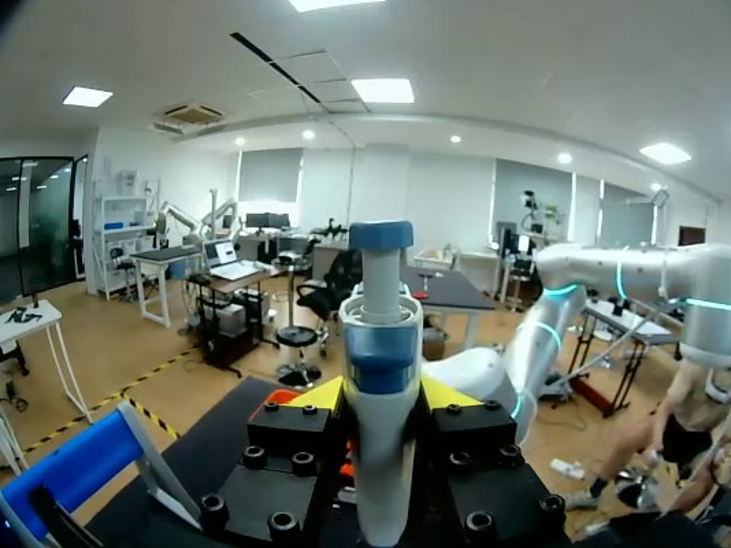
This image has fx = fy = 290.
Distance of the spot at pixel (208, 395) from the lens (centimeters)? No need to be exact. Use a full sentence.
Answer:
Looking through the camera, the spot at pixel (208, 395) is about 172 cm away.
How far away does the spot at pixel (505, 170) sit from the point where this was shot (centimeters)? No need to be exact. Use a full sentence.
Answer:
The range from the camera to the spot at pixel (505, 170) is 466 cm.
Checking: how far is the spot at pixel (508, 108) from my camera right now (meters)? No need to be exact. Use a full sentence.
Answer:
The camera is separated from the spot at pixel (508, 108) by 2.58 m.
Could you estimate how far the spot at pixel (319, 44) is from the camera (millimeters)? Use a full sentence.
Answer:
Looking through the camera, the spot at pixel (319, 44) is about 1760 mm away.
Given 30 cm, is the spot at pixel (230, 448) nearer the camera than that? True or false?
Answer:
False.
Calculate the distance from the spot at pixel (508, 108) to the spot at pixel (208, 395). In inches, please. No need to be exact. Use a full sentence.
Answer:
The actual distance between the spot at pixel (508, 108) and the spot at pixel (208, 395) is close to 154 in.
